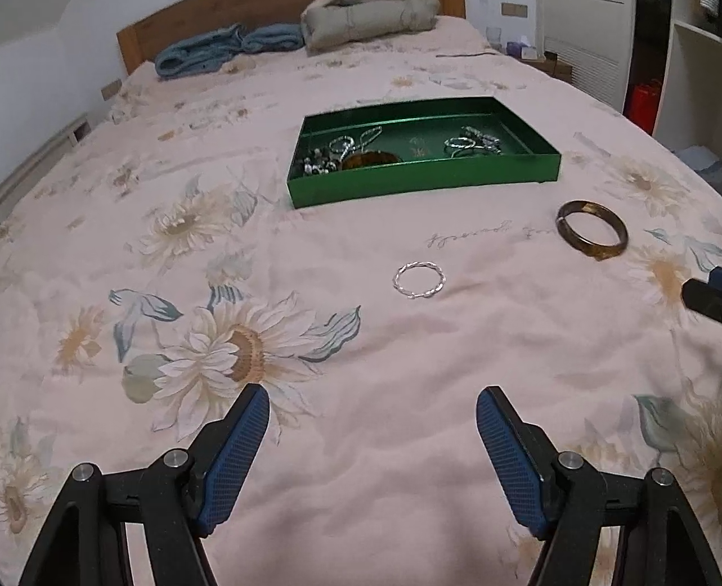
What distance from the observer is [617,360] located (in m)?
0.185

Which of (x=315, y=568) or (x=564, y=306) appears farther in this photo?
(x=564, y=306)

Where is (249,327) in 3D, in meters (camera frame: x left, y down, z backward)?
(0.083, 0.025, -0.248)

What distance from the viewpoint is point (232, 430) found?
0.083 metres

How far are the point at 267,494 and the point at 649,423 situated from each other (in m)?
0.238

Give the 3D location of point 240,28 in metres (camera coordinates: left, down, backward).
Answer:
(0.536, -1.146, -1.114)

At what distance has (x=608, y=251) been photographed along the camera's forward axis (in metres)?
0.248

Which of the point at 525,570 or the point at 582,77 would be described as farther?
the point at 582,77

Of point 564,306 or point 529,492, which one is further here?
point 564,306

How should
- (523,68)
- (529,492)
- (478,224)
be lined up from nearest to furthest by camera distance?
(529,492) → (478,224) → (523,68)

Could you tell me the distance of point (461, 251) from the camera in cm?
27.3

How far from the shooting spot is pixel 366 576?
0.132 metres

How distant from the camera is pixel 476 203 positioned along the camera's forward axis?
0.314m

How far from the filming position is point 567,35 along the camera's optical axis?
1.150 metres

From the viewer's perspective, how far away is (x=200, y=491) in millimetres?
62

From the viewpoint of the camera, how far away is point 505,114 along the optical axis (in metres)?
0.426

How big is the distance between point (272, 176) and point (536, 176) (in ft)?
1.014

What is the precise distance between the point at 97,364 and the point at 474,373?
307 mm

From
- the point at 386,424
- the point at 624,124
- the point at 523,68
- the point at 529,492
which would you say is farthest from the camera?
the point at 523,68

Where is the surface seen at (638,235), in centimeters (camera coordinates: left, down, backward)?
(-27.1, -5.7, -25.6)

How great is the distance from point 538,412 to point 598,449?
0.046 metres

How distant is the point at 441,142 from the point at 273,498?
1.418 ft

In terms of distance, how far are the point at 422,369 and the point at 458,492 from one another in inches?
3.11
